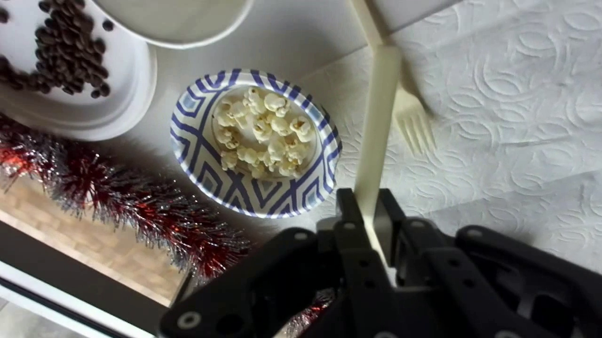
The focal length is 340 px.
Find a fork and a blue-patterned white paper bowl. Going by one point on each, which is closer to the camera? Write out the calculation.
Fork: pixel (412, 121), depth: about 28.5 cm
Blue-patterned white paper bowl: pixel (274, 197), depth: about 33.7 cm
Comparison: 28.5 < 33.7
Closer: fork
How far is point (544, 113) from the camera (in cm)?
26.6
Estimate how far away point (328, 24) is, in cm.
25.8
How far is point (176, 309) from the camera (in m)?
0.088
